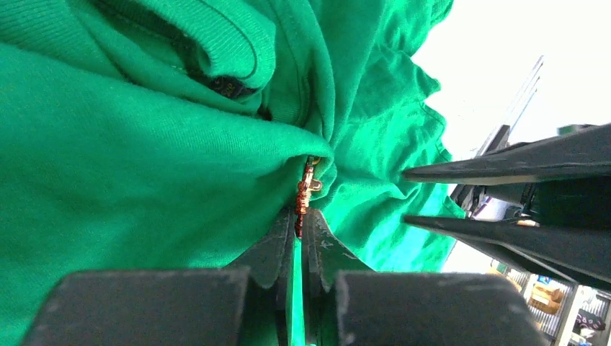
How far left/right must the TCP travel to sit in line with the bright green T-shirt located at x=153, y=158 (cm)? Left 4.5 cm
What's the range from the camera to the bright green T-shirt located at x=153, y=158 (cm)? 9.5 cm
